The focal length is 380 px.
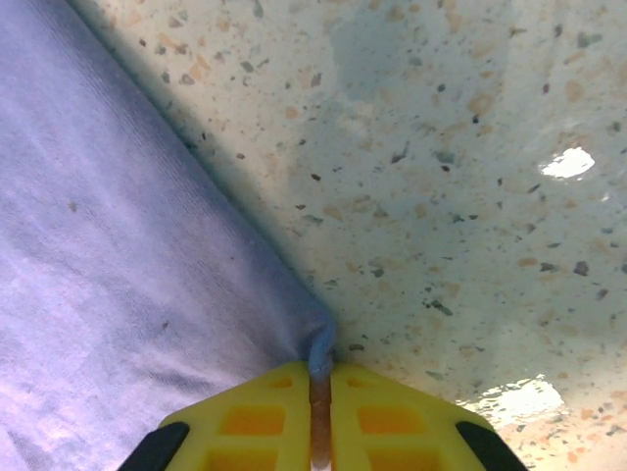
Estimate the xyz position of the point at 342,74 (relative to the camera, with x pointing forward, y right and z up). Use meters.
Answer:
(0.067, 0.005, 0.029)

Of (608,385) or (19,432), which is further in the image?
(19,432)

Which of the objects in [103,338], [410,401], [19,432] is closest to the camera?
[410,401]

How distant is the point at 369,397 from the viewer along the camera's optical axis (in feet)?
0.236

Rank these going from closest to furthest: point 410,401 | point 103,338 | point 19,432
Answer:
point 410,401 → point 103,338 → point 19,432

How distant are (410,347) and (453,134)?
46 millimetres

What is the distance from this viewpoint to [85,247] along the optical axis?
9.4 cm

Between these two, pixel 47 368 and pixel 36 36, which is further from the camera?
pixel 47 368

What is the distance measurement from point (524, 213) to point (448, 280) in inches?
0.75

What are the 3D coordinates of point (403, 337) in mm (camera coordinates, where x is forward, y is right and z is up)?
(85, 20, -22)

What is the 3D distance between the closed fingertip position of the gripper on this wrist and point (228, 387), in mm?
25

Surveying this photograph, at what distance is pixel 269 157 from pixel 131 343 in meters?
0.064

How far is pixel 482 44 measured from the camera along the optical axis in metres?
0.061

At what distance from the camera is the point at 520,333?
0.079 metres

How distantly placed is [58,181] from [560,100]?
104 millimetres

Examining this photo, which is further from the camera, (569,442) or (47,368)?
(47,368)

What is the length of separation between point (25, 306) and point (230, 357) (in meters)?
0.062

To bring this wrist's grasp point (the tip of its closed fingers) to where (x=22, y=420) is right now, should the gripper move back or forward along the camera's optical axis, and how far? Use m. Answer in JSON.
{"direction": "forward", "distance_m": 0.032}

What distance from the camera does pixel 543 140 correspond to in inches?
2.53

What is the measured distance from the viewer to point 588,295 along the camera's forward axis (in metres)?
0.073

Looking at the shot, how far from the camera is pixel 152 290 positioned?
93 millimetres

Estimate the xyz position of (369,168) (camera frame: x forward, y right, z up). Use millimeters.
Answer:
(72, 10, 13)

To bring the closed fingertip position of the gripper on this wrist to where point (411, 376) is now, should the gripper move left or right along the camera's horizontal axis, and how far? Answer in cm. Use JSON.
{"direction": "right", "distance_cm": 2.1}

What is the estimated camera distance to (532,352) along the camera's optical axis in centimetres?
8.0

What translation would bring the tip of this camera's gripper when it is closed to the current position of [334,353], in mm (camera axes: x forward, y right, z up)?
(-2, 3, 8)

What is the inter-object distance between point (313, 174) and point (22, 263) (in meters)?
0.083

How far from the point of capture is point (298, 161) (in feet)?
0.245
